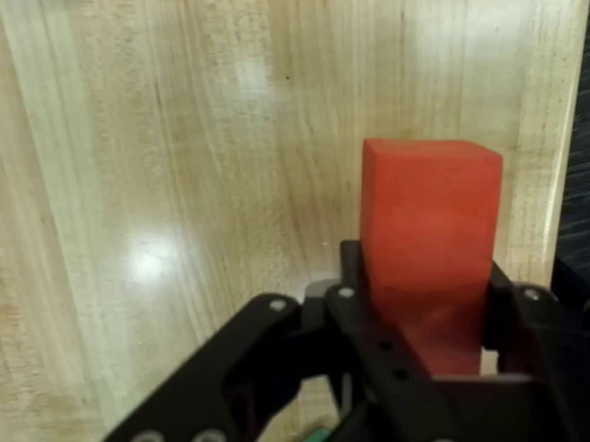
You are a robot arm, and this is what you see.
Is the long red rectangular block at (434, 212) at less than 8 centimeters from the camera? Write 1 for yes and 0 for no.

0

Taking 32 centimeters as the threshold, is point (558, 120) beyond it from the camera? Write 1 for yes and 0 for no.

0

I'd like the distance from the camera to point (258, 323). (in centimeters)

The depth is 11.0 centimeters.

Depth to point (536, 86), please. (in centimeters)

Point (536, 86) sits about 18.7 centimeters away.

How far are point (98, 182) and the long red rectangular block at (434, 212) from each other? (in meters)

Somewhere around 0.150 meters.

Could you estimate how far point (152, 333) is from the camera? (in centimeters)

That's 23.3 centimeters.

